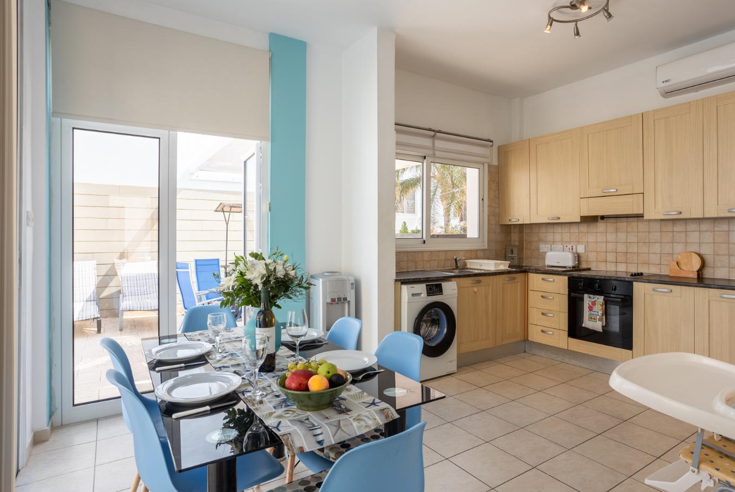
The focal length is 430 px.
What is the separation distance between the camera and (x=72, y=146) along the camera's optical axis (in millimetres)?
3074

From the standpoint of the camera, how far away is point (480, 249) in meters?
5.05

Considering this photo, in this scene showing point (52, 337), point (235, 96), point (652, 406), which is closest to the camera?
point (652, 406)

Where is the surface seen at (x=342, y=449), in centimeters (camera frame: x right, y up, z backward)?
(-10, -84, -177)

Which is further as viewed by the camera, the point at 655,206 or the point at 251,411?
the point at 655,206

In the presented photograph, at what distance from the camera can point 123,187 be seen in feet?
10.7

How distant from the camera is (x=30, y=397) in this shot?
2.75 metres

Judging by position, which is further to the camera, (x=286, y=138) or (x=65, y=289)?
(x=286, y=138)

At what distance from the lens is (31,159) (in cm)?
276

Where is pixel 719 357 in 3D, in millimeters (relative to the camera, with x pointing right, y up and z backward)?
(2655, -843, -3109)

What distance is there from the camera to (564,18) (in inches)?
131

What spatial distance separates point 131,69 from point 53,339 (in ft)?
6.41

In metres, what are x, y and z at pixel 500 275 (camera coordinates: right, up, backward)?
(1.40, -0.31, -4.44)

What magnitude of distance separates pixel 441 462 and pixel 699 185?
3.07m

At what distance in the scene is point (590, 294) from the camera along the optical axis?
13.0 ft

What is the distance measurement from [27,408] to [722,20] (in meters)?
5.67

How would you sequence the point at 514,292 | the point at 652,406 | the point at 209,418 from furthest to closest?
the point at 514,292 > the point at 209,418 > the point at 652,406

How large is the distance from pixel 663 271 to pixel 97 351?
4876mm

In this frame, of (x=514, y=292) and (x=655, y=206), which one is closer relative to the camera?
(x=655, y=206)

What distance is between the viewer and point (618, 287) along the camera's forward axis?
3753 mm

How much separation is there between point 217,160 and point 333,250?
1.30 metres

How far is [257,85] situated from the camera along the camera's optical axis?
362 centimetres

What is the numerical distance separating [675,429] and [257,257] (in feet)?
9.79
